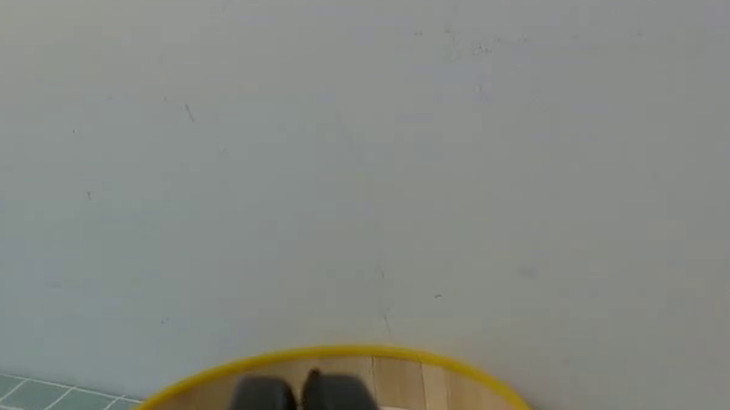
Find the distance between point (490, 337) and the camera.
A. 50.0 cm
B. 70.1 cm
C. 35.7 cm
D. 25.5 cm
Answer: B
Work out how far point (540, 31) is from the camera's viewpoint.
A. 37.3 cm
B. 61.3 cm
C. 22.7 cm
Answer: B
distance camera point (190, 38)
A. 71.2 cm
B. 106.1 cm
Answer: A
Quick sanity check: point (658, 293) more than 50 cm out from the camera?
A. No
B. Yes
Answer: B
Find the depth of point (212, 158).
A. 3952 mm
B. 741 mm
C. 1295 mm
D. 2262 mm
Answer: B
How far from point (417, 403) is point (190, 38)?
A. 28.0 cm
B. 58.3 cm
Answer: A
